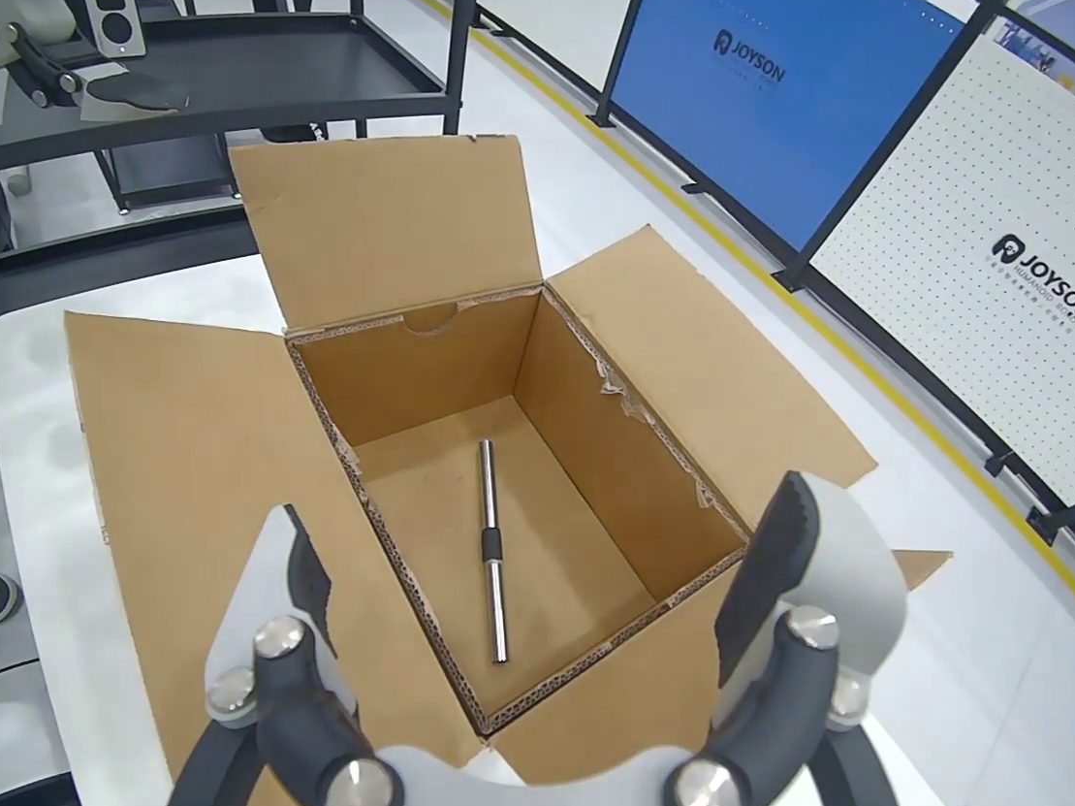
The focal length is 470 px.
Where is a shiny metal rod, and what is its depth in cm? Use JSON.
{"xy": [493, 553], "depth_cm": 42.8}
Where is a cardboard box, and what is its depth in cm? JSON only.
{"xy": [644, 422], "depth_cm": 38.7}
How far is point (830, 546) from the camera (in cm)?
8.1
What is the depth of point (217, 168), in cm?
152.7
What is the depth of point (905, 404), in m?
1.932
